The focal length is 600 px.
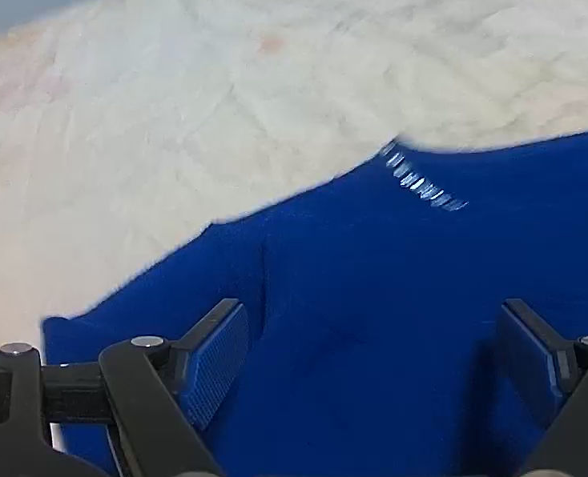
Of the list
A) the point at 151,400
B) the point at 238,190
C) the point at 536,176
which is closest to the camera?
the point at 151,400

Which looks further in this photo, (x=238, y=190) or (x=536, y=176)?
(x=238, y=190)

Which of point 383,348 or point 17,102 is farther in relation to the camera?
point 17,102

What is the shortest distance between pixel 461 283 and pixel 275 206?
0.305 ft

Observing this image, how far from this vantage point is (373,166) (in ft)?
0.89

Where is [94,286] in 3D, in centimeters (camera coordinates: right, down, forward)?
(-8.7, 2.2, 25.2)

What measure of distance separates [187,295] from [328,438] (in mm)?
85

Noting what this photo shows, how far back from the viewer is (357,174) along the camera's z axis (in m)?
0.27

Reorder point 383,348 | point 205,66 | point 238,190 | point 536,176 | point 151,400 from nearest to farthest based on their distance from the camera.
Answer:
point 151,400
point 383,348
point 536,176
point 238,190
point 205,66

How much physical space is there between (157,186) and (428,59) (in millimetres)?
173

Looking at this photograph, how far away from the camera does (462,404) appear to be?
0.18 m

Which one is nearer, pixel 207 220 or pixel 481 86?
pixel 207 220

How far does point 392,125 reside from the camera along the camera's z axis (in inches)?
11.74

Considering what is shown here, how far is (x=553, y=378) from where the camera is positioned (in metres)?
0.10

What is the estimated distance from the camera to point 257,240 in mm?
251

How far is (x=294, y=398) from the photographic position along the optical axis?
0.624ft

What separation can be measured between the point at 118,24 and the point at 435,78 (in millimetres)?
278

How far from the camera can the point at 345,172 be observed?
0.913ft

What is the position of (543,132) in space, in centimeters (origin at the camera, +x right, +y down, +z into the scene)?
(12.2, -5.1, 27.5)

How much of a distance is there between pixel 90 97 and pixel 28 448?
0.34m

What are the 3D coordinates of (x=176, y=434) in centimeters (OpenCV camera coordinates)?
(-1.6, 2.6, 7.7)

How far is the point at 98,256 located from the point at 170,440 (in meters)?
0.20

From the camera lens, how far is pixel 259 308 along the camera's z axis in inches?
8.89
